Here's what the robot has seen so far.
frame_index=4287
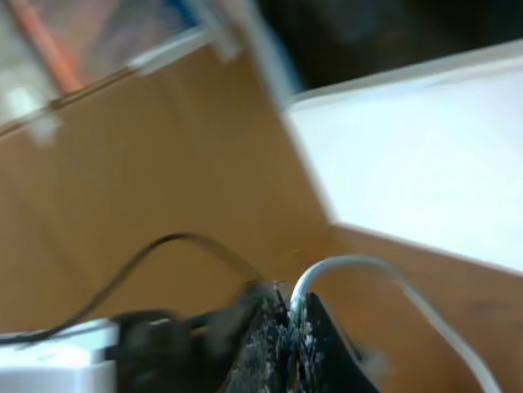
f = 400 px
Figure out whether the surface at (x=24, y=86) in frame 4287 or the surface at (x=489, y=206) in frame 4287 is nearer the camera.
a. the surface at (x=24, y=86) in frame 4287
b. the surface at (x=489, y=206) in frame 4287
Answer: b.
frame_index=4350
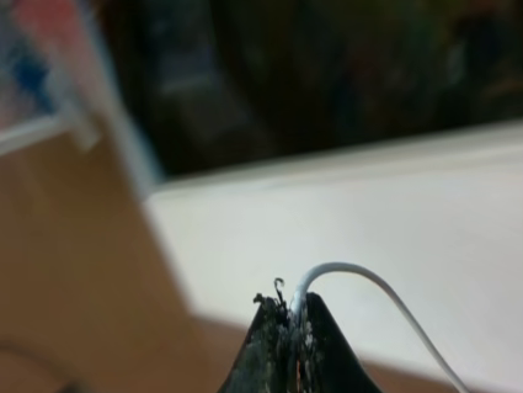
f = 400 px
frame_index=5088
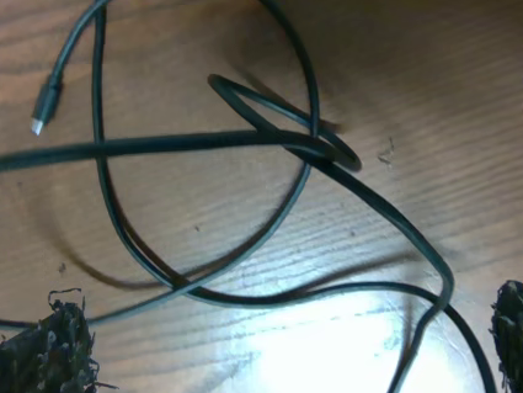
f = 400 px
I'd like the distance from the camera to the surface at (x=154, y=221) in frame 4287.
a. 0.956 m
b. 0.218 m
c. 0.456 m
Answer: a.
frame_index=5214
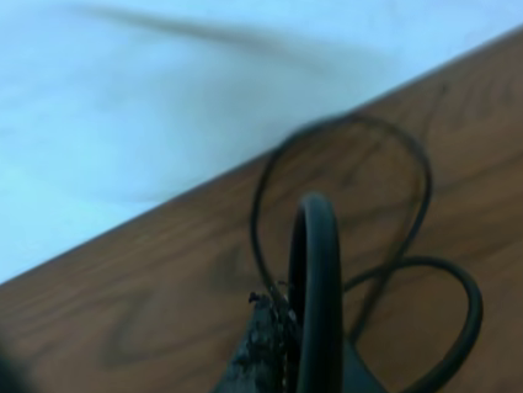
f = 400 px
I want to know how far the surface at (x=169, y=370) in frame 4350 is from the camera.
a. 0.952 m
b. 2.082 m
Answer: a.
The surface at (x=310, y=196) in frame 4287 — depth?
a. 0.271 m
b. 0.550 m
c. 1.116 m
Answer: c.
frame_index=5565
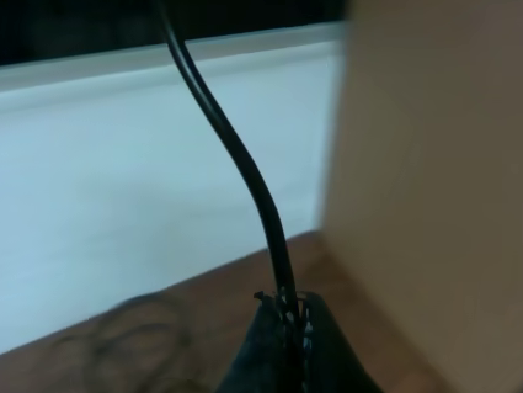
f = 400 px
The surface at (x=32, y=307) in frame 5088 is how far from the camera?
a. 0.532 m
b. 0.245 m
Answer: b.
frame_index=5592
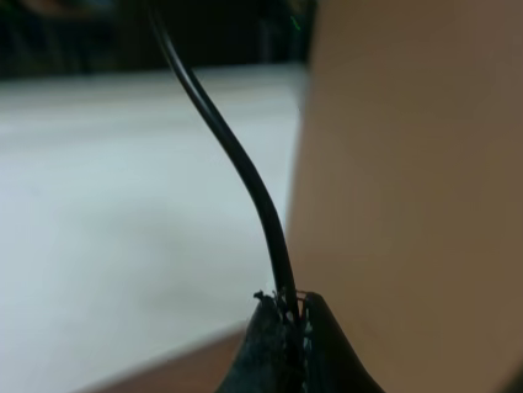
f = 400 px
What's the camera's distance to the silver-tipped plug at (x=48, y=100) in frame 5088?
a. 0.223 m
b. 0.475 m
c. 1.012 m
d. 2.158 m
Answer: a.
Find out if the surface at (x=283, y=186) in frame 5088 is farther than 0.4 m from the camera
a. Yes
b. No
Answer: b.
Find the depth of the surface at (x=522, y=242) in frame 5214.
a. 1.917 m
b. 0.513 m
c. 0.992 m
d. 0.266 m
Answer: d.
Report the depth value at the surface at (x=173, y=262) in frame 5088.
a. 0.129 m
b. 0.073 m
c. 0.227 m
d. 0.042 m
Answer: c.
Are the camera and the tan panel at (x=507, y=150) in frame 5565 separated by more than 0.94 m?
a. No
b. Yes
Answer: a.
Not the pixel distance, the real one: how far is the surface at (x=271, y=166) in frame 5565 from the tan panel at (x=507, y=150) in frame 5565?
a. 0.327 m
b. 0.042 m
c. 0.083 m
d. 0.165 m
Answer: a.
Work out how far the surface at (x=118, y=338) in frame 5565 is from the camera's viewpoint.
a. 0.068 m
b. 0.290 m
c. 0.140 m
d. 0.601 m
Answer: d.
